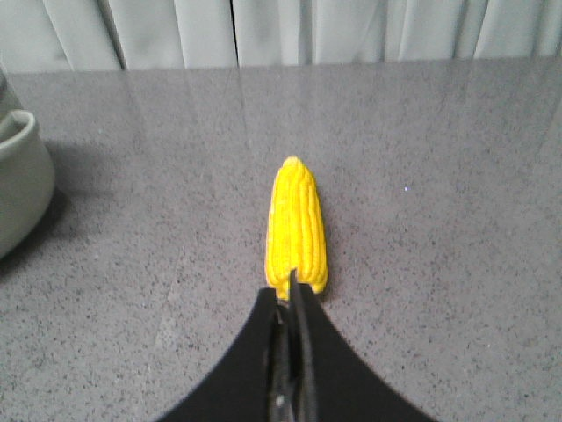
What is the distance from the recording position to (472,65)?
69.1cm

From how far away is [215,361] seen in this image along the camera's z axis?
0.33m

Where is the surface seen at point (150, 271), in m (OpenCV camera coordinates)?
(-0.117, 0.064, 0.396)

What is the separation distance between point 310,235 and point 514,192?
24.1 cm

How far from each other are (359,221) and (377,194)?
48mm

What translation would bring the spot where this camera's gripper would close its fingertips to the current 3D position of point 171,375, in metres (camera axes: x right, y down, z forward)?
(-0.081, 0.097, 0.203)

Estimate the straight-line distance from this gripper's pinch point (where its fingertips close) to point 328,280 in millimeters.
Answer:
270

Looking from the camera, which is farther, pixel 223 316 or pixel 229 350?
pixel 223 316

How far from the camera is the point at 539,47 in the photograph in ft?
2.31

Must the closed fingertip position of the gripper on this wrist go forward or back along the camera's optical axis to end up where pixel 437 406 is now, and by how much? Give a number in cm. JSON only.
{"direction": "forward", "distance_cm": 17.9}

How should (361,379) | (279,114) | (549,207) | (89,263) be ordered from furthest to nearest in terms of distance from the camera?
(279,114) > (549,207) > (89,263) > (361,379)

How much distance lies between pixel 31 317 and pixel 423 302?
1.070ft

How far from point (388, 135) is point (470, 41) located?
28.3 cm

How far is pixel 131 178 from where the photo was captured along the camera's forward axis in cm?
50.4

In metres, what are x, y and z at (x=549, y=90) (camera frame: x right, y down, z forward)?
(0.384, -0.155, 0.618)

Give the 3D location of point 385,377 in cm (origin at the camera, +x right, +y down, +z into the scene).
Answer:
(7.7, 12.7, 31.2)

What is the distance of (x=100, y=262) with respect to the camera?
0.41 m

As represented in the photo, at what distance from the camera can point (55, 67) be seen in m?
0.74

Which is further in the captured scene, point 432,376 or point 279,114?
point 279,114

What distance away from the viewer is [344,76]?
2.242ft

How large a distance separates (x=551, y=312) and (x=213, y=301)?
0.27 m

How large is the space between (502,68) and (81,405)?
705 mm

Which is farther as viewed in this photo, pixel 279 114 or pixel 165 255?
pixel 279 114

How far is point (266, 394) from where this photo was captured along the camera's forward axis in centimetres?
6.8

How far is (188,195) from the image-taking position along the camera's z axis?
0.48 metres

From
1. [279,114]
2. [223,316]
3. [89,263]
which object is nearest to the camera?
[223,316]

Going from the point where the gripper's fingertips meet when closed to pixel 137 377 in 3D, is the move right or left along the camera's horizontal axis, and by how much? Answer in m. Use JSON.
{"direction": "left", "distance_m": 0.107}
